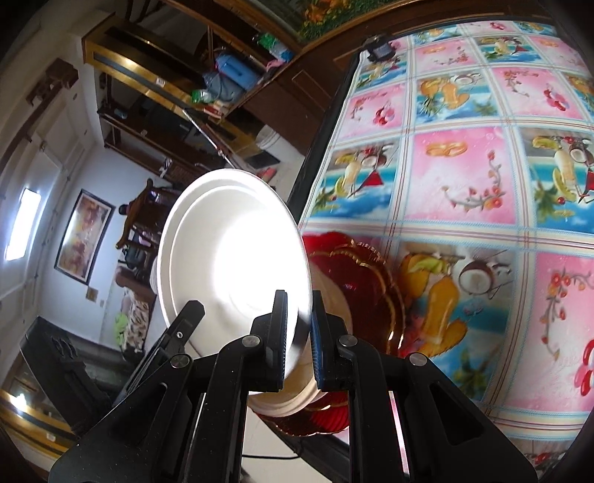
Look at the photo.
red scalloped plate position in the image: column 363, row 282
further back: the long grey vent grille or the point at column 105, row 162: Long grey vent grille not found.
